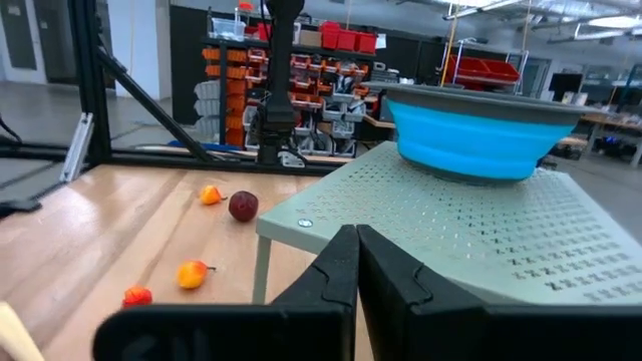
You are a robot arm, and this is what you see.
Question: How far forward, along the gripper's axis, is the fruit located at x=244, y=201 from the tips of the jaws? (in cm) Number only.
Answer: 35.9

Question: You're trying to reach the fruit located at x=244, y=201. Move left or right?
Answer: left

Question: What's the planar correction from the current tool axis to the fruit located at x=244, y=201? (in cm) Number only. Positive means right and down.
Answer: (-13.1, 14.6)

